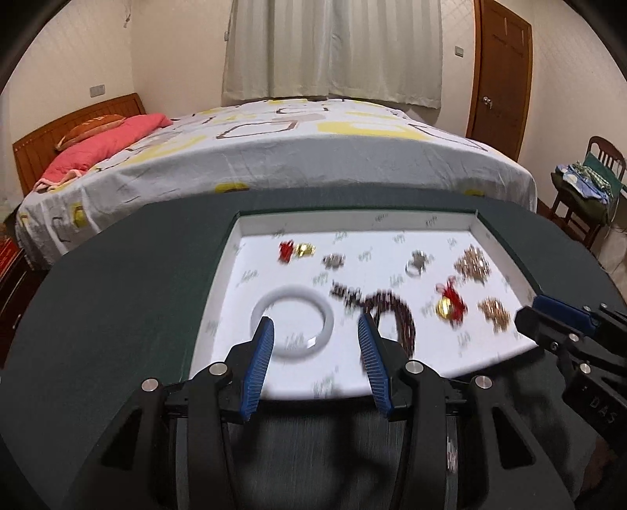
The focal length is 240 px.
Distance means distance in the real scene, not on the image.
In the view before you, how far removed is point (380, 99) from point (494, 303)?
1779mm

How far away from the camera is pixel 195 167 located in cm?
45.3

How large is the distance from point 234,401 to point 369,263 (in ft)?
0.70

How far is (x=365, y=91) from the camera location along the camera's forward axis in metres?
1.40

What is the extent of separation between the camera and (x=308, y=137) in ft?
1.45

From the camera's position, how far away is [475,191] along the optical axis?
19.00 inches

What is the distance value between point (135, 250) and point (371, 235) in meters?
0.35

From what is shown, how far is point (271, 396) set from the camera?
0.15m

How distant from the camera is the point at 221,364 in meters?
0.08

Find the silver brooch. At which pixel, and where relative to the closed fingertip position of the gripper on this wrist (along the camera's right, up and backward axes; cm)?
(334, 259), offset (1.9, 3.8, -13.0)

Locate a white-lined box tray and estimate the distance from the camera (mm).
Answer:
[233, 237], 264 mm

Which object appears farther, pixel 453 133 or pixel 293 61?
pixel 453 133

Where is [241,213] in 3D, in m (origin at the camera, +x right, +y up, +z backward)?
(-0.091, 0.060, -0.277)

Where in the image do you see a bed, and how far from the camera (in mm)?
[313,157], 454 mm

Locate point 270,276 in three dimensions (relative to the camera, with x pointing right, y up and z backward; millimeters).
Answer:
(-47, -14, -242)

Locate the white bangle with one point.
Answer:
(293,291)

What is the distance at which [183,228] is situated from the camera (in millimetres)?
339

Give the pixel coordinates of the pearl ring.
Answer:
(417, 265)

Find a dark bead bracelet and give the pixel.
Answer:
(403,314)

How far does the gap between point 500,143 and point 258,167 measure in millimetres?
2457

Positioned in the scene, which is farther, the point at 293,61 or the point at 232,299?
the point at 293,61

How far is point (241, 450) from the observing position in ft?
0.39

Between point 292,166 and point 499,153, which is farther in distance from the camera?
point 499,153
